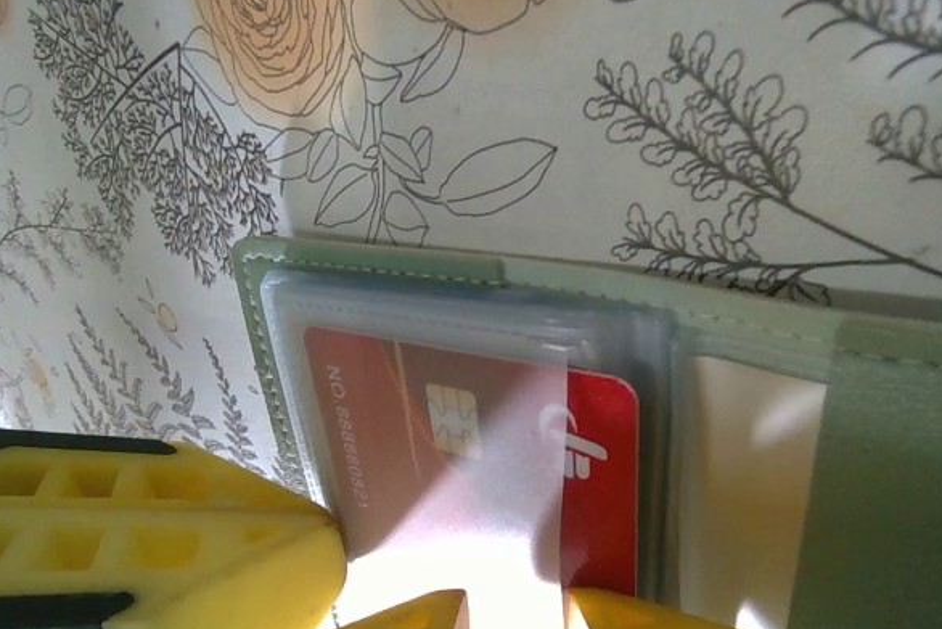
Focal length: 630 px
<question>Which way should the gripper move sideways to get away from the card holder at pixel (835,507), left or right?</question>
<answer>Left.</answer>
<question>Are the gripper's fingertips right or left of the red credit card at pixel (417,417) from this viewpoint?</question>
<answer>Right.</answer>
